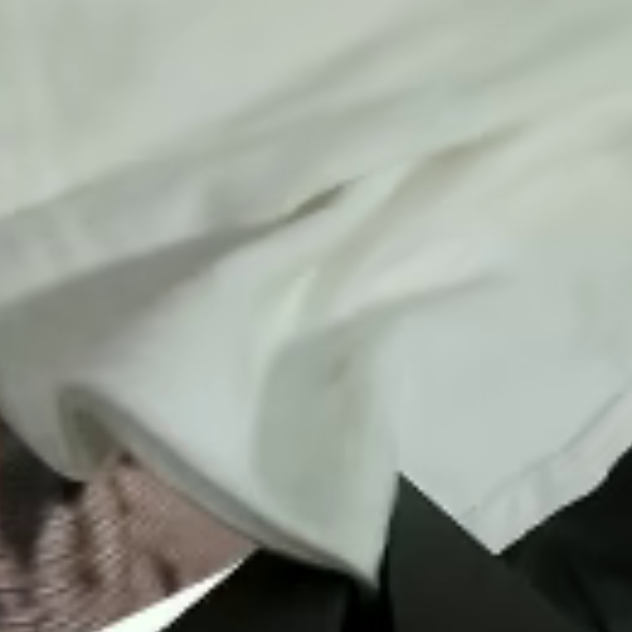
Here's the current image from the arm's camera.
1. Guess how far the spot at pixel <46, 522> is from the lens. I need it in cm. Return JSON.
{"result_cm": 25.8}
2. How far does the camera sit from the spot at pixel <459, 104> in cm? Return JSON.
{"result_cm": 27.0}
3. In the actual world, the spot at pixel <430, 114> is how far from the spot at pixel <619, 17> in cm? Return JSON.
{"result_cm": 6.5}
4. What depth would a depth sensor at the camera report for the spot at pixel <240, 41> in cm? Return JSON.
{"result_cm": 24.5}
